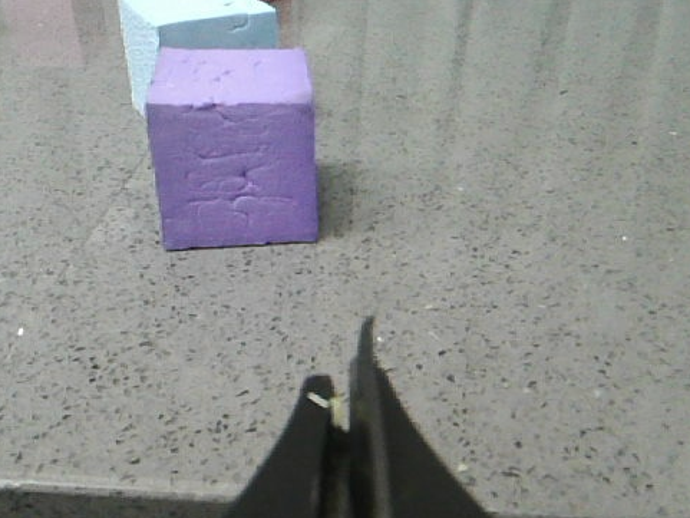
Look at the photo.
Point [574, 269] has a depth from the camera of 26.1 cm.
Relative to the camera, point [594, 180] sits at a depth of 32.0 cm.
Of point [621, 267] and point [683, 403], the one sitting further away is point [621, 267].
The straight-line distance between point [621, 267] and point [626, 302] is 2.2 cm.
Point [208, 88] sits 25.1 cm from the camera.
